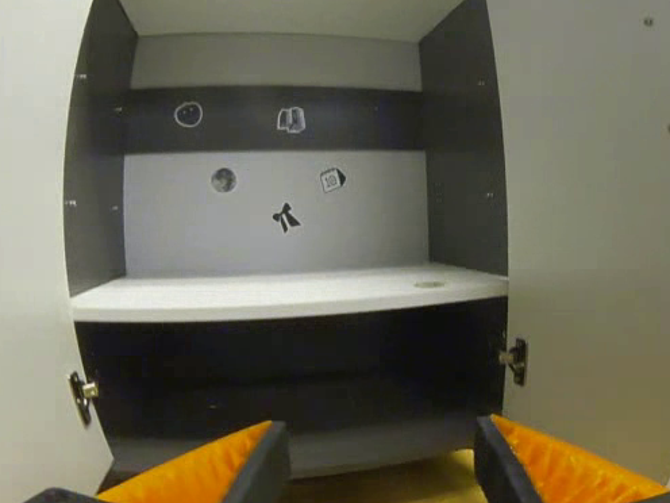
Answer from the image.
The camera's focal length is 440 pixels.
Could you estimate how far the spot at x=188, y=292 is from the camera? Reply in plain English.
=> The camera is 495 millimeters from the spot at x=188, y=292.
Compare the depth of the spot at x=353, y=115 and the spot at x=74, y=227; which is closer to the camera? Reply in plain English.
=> The spot at x=74, y=227 is closer to the camera.
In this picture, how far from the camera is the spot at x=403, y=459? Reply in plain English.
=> I'd estimate 458 millimeters.
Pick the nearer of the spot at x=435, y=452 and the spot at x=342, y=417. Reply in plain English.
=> I'd say the spot at x=435, y=452.
